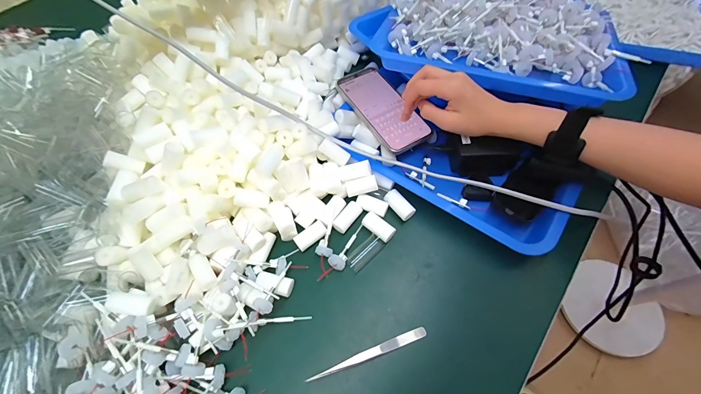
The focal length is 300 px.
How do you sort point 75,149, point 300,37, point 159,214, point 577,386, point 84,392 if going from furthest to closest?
1. point 577,386
2. point 300,37
3. point 75,149
4. point 159,214
5. point 84,392

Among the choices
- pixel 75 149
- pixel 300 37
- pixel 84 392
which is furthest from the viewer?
pixel 300 37

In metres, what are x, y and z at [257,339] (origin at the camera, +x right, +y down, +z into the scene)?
(-0.100, 0.154, 0.326)

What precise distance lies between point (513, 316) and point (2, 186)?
0.635 m

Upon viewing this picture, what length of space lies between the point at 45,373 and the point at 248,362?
0.653ft

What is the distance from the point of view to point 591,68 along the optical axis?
1.292 feet

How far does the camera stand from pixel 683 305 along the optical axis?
982 mm

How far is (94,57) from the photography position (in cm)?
44.8

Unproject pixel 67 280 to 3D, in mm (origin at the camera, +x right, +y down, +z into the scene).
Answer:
(-331, 97, 355)

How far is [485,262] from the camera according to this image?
0.368 m

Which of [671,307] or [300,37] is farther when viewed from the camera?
[671,307]

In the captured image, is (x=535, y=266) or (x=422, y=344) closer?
(x=422, y=344)

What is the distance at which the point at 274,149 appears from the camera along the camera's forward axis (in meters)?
0.388

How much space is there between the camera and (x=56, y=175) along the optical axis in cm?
38.4

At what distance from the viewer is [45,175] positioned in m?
0.381

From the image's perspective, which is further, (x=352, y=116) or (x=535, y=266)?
(x=352, y=116)

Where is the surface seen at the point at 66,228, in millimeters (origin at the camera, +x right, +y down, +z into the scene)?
(-342, 38, 365)

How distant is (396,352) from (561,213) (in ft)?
0.817

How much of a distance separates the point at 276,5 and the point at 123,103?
0.905 ft

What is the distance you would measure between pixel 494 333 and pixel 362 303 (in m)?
0.145

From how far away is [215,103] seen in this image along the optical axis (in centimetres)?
42.2

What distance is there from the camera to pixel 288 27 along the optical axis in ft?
1.603

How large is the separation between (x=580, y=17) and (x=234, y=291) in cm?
59.0
